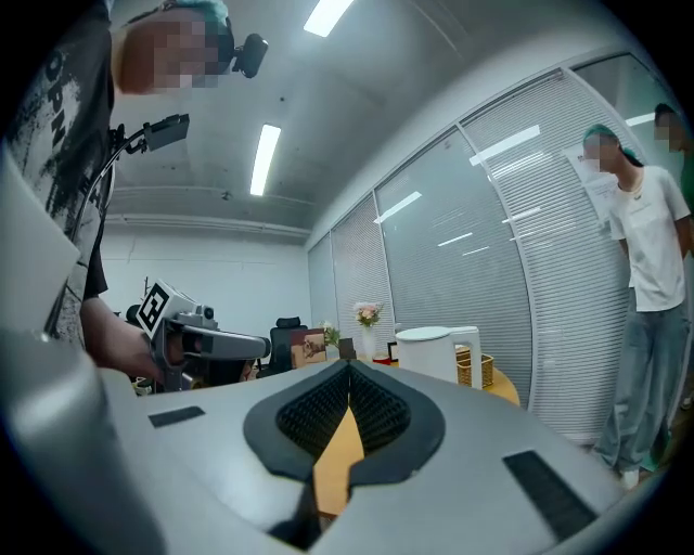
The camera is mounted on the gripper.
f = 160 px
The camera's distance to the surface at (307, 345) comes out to 2.4 ft.
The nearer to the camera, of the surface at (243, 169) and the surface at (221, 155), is the surface at (221, 155).
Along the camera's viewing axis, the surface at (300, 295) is 11.1 ft out.
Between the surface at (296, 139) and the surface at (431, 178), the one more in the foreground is the surface at (431, 178).
